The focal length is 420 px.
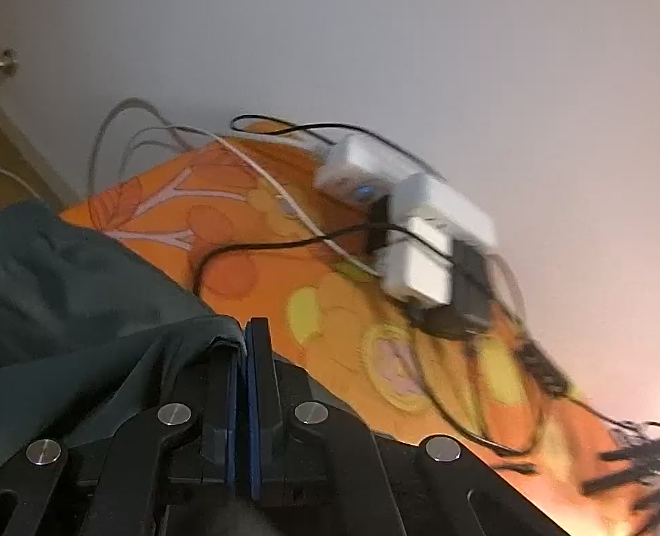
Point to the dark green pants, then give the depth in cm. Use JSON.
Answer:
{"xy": [9, 314], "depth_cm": 12.7}

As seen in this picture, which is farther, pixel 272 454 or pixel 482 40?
pixel 482 40

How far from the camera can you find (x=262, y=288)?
0.751 ft

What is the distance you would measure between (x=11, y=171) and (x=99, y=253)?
1.873 feet

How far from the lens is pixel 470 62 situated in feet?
1.00

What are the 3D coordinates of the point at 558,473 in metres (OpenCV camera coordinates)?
(0.216, 0.189, 0.307)

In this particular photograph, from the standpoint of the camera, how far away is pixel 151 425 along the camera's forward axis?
0.07 m

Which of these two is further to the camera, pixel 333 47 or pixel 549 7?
pixel 333 47

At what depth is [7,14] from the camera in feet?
1.33

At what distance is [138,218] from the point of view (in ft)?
0.70

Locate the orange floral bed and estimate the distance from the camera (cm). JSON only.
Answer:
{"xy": [318, 306], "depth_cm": 24.5}

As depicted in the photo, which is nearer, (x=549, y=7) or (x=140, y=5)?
(x=549, y=7)

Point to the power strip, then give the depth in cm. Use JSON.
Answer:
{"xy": [414, 217], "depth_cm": 29.7}

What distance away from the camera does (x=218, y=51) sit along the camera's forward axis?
363 millimetres

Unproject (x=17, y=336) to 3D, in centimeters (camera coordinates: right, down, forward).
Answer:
(-11.6, 3.1, 12.5)

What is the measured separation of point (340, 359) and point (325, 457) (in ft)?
0.52

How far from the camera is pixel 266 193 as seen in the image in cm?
28.2

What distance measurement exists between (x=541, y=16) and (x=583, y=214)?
6.99 inches

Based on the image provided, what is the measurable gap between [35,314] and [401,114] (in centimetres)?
31.9

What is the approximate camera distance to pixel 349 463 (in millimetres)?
70
